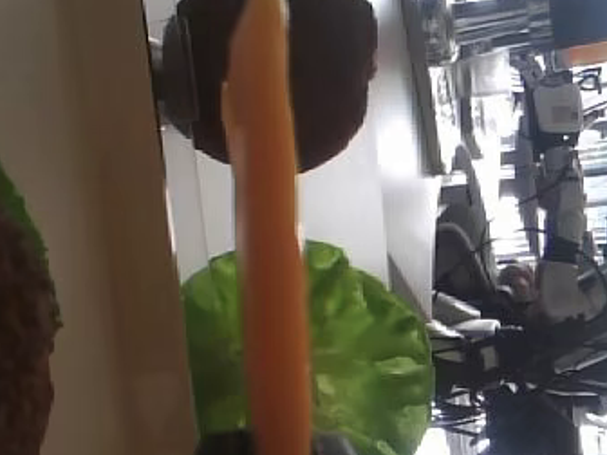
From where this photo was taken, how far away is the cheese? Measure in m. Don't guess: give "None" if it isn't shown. About 0.09 metres.
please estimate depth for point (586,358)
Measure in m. About 1.53 metres.
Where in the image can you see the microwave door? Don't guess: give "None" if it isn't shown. None
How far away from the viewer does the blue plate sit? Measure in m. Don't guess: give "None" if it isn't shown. None
